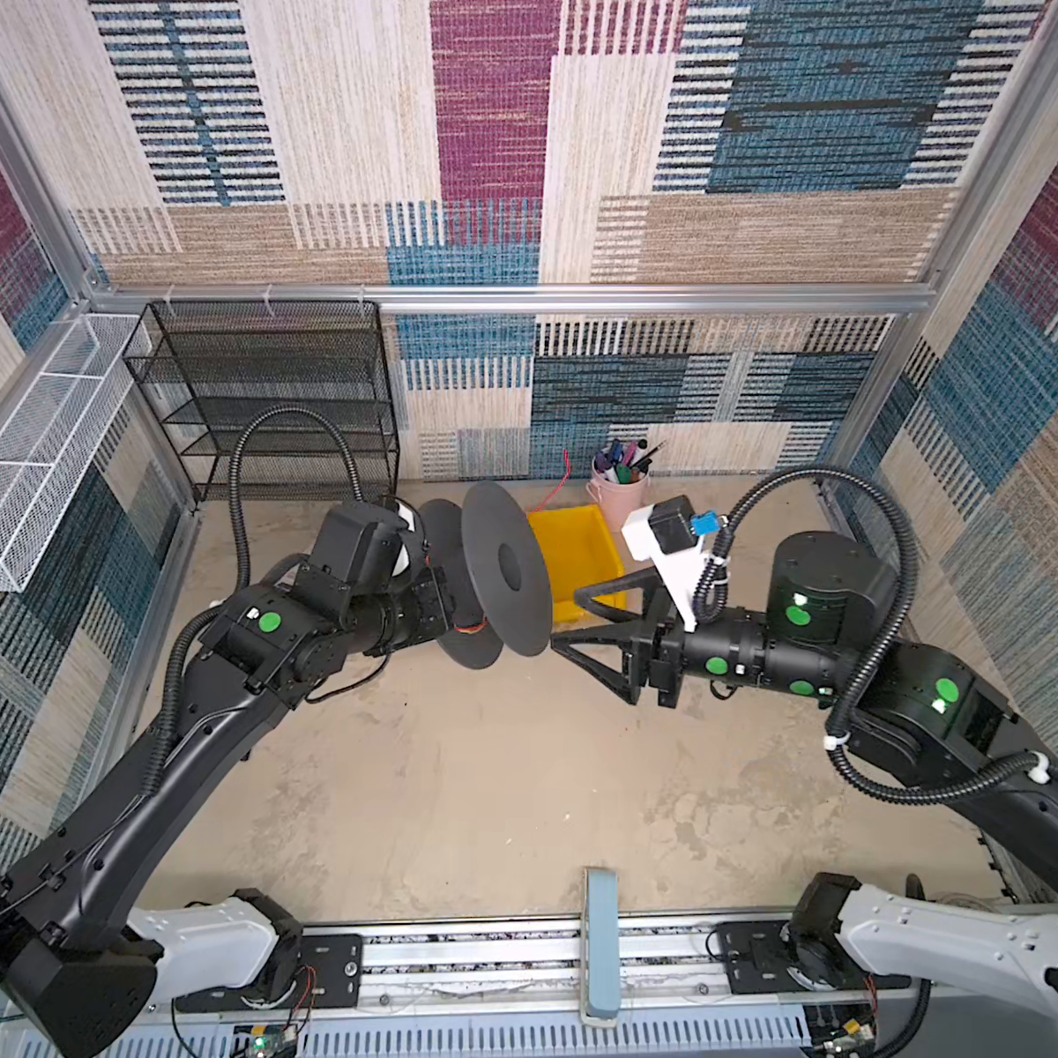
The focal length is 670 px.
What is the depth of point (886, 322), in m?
1.05
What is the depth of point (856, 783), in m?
0.43
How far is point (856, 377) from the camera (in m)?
1.13
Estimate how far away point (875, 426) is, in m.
1.15
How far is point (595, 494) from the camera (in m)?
1.11
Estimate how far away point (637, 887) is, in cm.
80.4
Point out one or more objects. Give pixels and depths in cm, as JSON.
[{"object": "aluminium base rail", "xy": [502, 988], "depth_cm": 73.6}, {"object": "black mesh shelf rack", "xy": [268, 392], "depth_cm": 112.2}]
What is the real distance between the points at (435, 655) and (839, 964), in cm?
49.7
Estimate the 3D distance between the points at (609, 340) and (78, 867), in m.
0.96
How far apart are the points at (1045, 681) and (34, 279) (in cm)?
135.7
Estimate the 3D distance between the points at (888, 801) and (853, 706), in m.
0.06
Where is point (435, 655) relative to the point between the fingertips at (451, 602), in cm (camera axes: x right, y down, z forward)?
-1.5, 5.2, -3.0
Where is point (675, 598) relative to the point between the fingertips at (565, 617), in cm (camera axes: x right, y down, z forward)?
7.1, -2.2, -7.4
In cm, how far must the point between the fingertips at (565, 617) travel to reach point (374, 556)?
16.6
